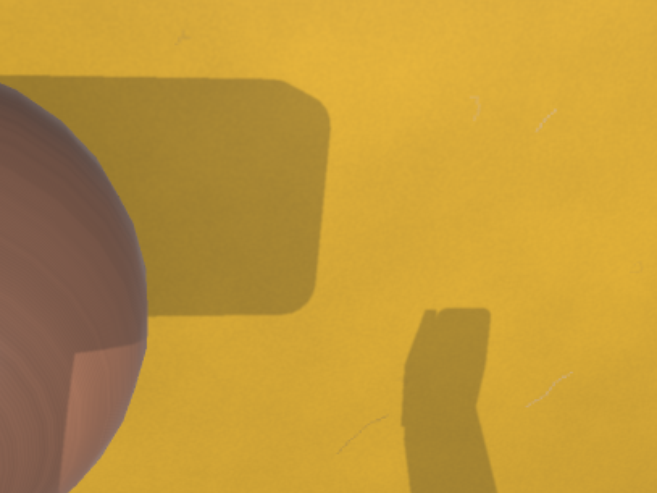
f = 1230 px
> Camera distance of pixel (115,235)?
Options: 338 mm | 736 mm | 155 mm
155 mm
> What's the camera depth reading for pixel (635,450)?
Options: 531 mm | 1152 mm | 245 mm | 2498 mm
245 mm
> I'm wondering how far pixel (39,194) is from pixel (291,20).
Options: 56 mm | 32 mm
56 mm
> What depth does the camera see pixel (384,50) at?
Options: 112 mm | 321 mm | 189 mm
189 mm
> How far does the camera sit from pixel (291,20)?
Options: 184 mm | 294 mm
184 mm
> Could you work out the distance between pixel (370,15) and pixel (575,207)?
Options: 82 mm | 52 mm
52 mm
